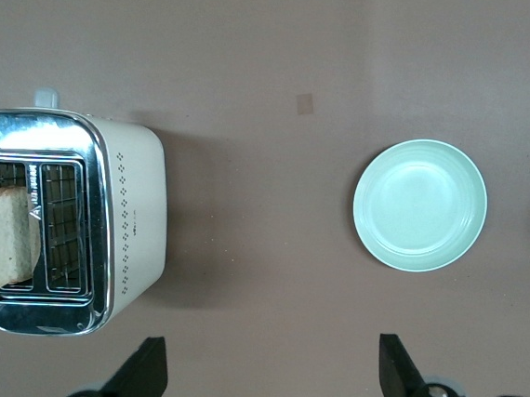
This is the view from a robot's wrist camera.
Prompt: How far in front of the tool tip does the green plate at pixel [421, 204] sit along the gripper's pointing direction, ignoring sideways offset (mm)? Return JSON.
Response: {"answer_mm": 390}

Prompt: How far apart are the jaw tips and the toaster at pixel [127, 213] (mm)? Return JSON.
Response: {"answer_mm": 320}

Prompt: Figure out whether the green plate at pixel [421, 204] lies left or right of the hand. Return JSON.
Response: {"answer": "right"}

